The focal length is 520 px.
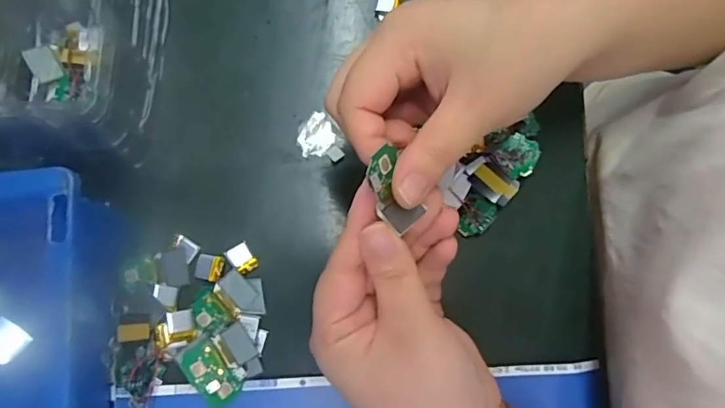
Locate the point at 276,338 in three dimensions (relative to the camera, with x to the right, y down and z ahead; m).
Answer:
(-0.050, 0.078, 0.298)

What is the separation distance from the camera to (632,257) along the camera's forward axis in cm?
26.5

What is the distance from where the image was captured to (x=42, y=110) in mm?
271

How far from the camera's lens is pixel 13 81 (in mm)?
276

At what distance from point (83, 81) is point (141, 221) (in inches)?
3.28

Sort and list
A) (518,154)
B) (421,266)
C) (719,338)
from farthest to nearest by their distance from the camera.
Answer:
(518,154) > (421,266) > (719,338)

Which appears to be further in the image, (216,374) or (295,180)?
(295,180)

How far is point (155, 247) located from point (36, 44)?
0.13m

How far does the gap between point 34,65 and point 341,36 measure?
0.18 metres

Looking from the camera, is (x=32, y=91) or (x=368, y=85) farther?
(x=32, y=91)

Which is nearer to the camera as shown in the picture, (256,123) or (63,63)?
(63,63)

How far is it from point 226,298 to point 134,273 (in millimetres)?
56

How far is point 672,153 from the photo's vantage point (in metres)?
0.26

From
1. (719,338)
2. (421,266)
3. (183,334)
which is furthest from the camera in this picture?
(183,334)

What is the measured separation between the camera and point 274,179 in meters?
0.32

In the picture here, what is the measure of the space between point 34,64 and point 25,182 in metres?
0.08

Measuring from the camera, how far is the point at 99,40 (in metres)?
0.28

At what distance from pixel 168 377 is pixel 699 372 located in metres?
0.26

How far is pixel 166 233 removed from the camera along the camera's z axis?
30.5cm

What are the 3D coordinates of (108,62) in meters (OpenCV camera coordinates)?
(-0.137, -0.076, 0.277)

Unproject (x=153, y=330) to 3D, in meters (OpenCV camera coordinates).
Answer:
(-0.115, 0.069, 0.283)

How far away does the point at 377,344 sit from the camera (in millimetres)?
222

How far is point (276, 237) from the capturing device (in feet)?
1.03
